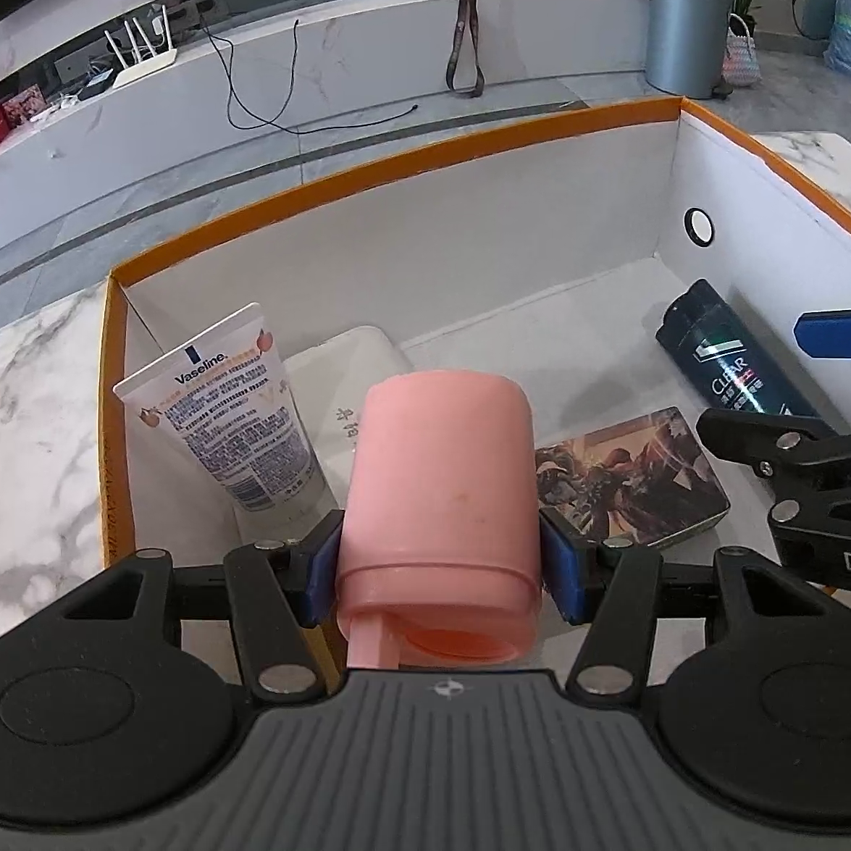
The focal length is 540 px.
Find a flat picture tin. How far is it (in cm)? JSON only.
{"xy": [634, 482], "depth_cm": 21.3}
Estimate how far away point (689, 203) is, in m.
0.27
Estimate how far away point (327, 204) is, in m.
0.21
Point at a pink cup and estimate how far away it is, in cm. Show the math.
Position in the image: (442, 482)
Opposite edges: (344, 521), (537, 516)
Apparent size = √((537 - 344)² + (521 - 516)²) = 193 px
Real size ≈ 4.6 cm
Distance = focal length · real size / apparent size = 540 · 4.6 / 193 = 12.9 cm
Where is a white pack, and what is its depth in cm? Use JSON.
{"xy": [352, 374], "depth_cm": 25.2}
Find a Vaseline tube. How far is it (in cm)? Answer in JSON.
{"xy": [229, 410], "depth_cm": 18.5}
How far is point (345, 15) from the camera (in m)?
1.15
